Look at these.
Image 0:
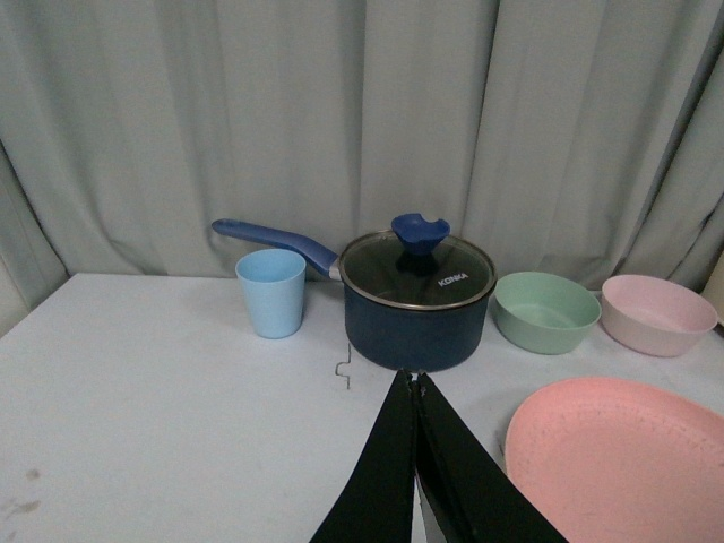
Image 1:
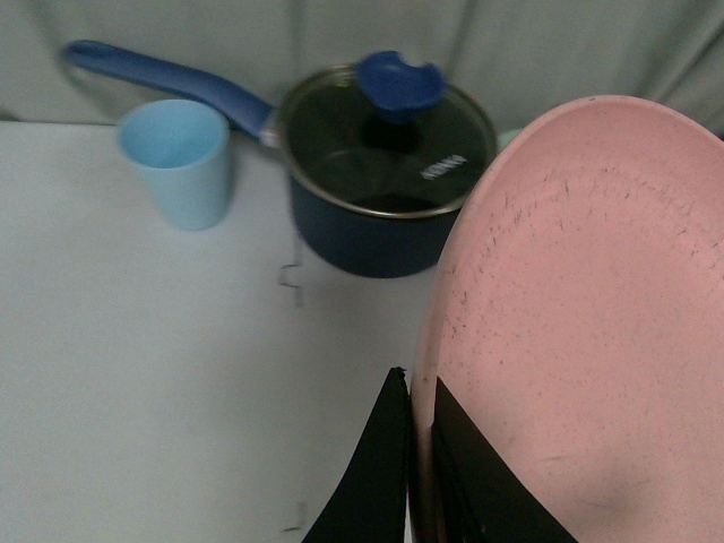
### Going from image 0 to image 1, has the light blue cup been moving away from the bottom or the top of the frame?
the bottom

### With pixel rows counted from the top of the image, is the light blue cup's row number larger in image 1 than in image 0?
no

